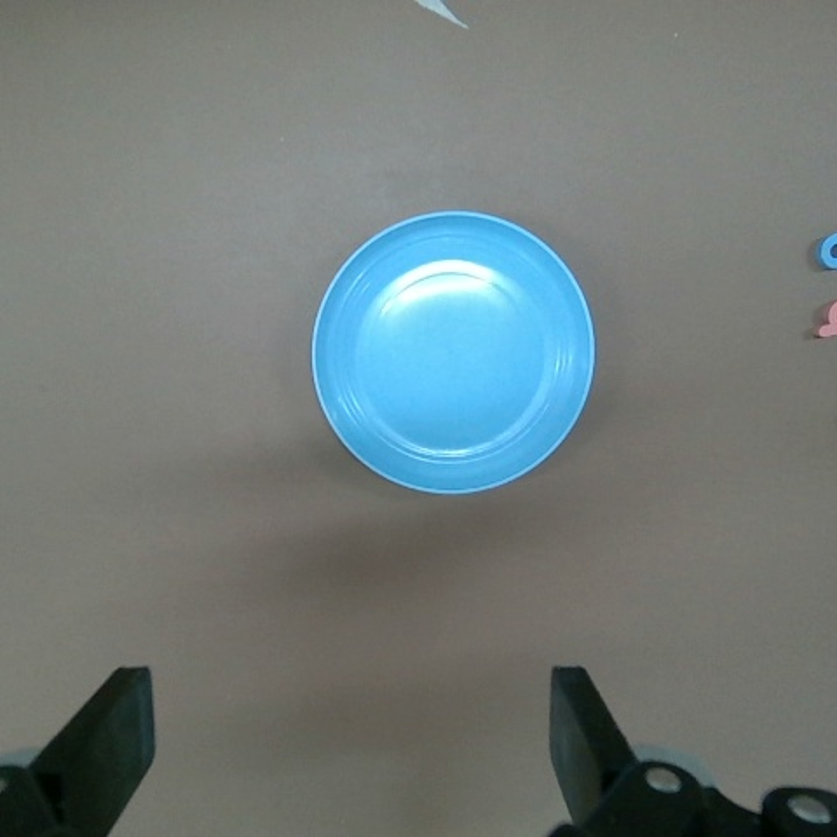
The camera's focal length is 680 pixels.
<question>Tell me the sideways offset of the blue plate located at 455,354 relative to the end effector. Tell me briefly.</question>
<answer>That's 5.3 centimetres right.</answer>
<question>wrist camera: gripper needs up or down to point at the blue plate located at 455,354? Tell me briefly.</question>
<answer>Up in the wrist-cam view.</answer>
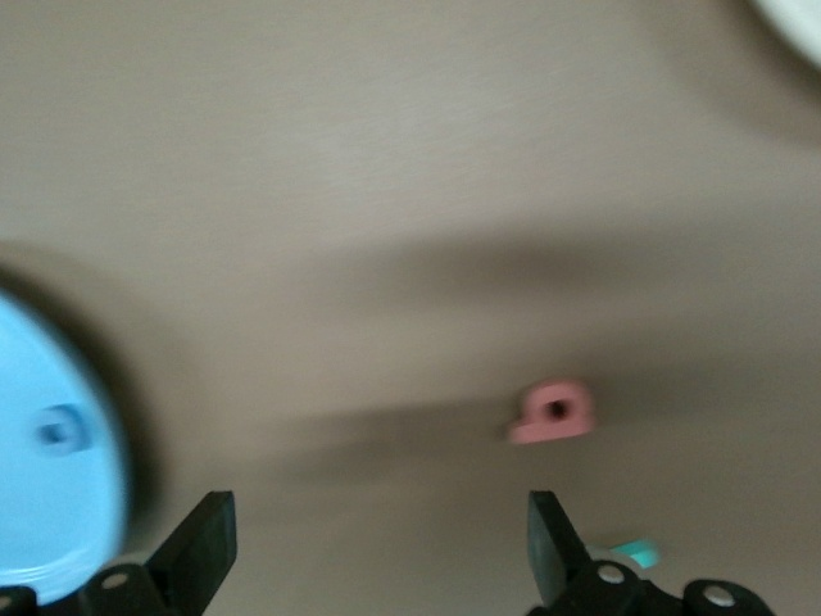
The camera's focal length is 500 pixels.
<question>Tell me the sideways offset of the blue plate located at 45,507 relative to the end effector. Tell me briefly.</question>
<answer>That's 17.8 centimetres left.</answer>
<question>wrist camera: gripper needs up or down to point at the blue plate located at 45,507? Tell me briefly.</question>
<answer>Down in the wrist-cam view.</answer>
